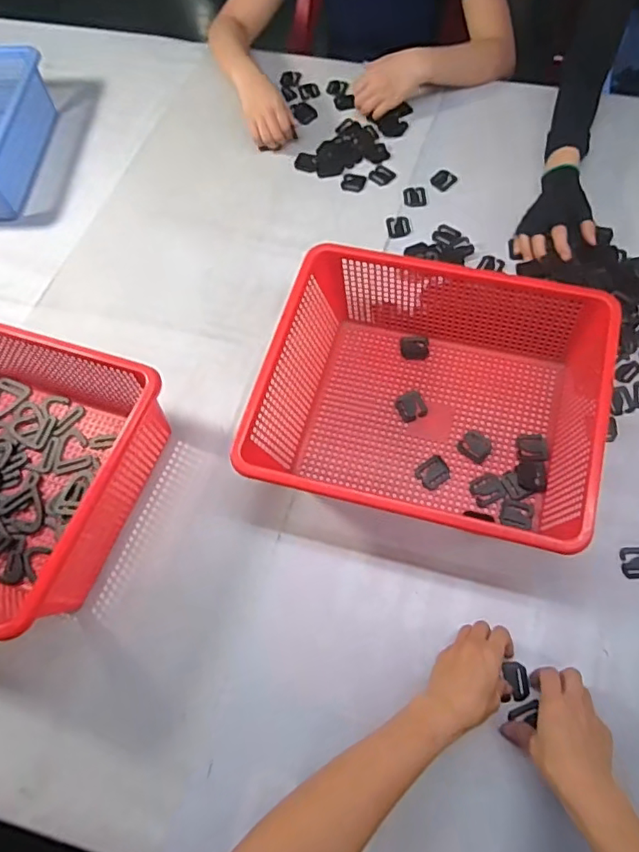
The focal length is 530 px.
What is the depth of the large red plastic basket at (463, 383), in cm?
65.1
